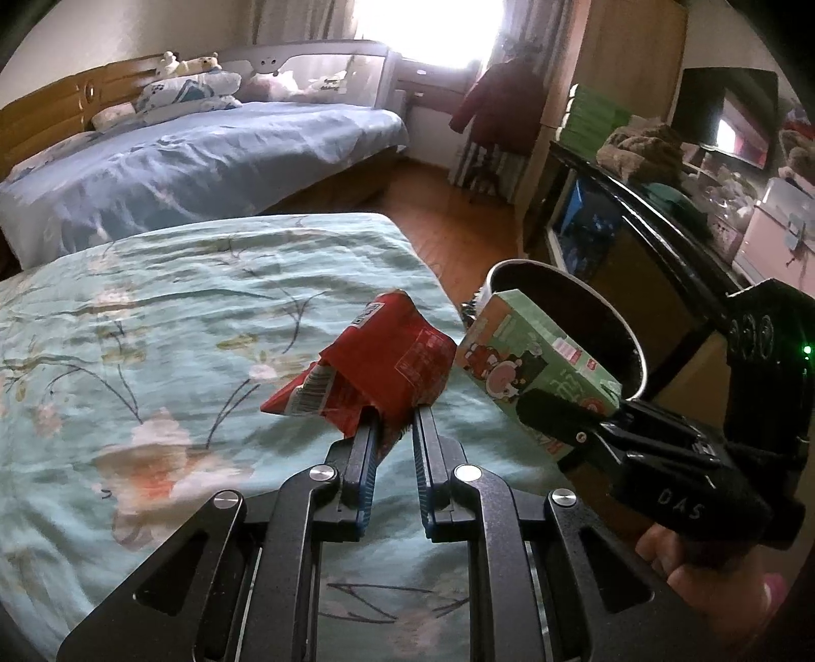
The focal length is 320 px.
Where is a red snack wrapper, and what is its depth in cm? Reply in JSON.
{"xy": [388, 361], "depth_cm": 11.7}
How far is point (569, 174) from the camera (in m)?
1.003
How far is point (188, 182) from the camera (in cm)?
46.4
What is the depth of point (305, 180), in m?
0.856
